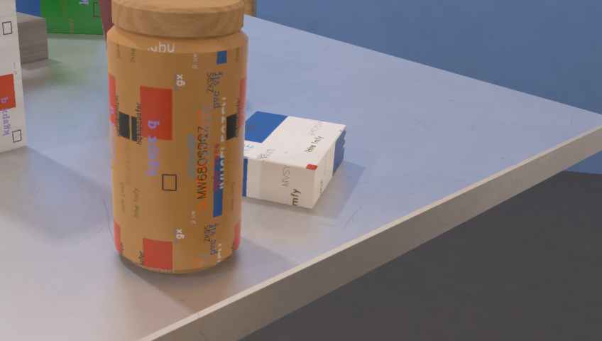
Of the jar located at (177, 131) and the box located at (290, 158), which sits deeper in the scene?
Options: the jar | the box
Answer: the box
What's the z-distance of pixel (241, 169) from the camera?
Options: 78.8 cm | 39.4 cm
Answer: 39.4 cm
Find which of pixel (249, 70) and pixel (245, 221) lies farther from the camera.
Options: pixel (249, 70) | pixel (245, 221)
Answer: pixel (249, 70)
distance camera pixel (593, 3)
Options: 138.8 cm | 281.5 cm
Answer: 281.5 cm
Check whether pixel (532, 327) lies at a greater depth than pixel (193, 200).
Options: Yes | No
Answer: Yes
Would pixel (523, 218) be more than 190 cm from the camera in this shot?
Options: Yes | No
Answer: Yes
